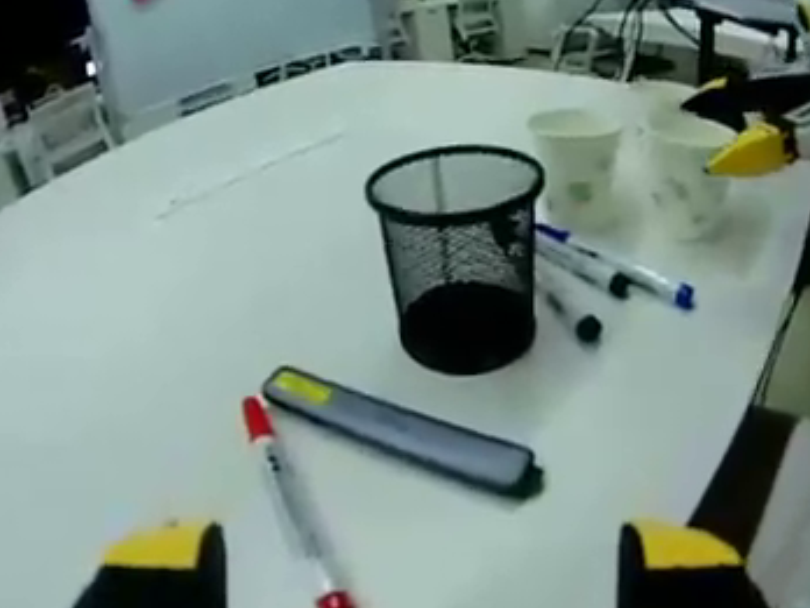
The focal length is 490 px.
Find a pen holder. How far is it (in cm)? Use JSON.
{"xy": [478, 297], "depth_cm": 23.3}
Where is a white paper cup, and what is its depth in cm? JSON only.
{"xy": [690, 196], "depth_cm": 31.1}
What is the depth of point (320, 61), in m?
1.42
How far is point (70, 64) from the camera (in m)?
4.39
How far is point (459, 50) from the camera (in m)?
4.29
